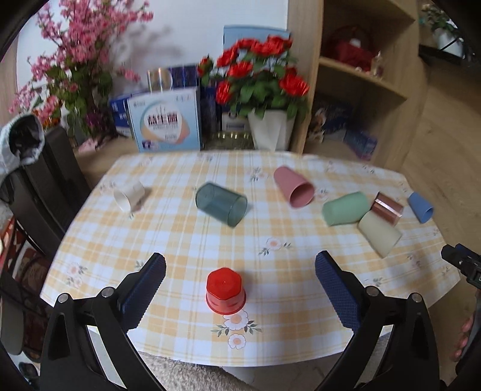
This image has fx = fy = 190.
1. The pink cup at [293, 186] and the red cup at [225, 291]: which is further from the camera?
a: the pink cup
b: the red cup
a
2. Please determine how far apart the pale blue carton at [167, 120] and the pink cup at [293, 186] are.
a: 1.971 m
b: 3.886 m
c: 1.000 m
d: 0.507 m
d
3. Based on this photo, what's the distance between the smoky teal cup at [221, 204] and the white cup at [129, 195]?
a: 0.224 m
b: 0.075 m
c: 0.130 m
a
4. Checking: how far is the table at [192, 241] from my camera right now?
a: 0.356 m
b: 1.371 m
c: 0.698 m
a
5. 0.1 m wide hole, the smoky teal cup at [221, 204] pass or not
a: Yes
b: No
a
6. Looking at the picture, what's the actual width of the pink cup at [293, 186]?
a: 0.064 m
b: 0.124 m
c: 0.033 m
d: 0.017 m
a
